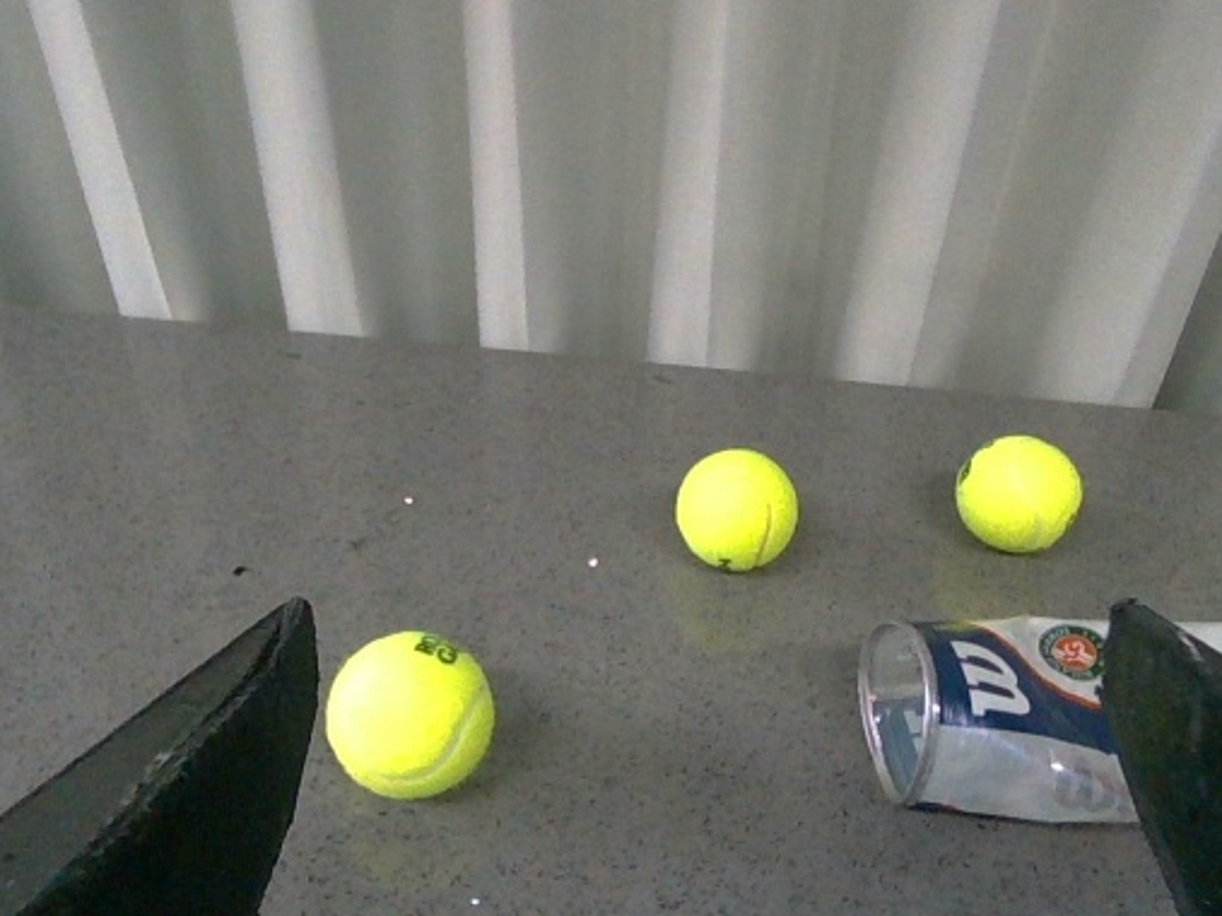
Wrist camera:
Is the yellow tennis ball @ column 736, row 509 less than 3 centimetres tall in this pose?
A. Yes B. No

B. No

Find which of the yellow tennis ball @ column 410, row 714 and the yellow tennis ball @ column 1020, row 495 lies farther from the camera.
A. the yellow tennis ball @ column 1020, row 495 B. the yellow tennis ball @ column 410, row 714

A. the yellow tennis ball @ column 1020, row 495

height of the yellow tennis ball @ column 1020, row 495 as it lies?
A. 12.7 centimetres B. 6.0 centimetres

B. 6.0 centimetres

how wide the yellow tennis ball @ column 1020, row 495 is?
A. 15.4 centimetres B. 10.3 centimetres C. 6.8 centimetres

C. 6.8 centimetres

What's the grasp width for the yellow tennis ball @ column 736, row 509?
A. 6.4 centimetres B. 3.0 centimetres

A. 6.4 centimetres

